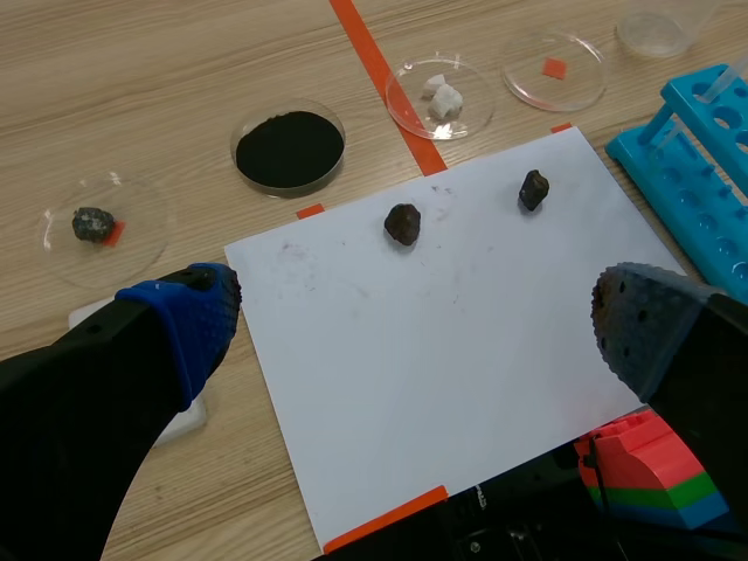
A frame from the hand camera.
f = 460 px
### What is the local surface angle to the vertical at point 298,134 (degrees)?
88°.

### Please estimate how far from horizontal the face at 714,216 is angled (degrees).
3°.

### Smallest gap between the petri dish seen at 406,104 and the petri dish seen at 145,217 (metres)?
0.19 m.

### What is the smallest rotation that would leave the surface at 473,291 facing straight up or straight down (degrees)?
0°.

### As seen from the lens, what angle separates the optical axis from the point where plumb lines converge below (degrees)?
24°.

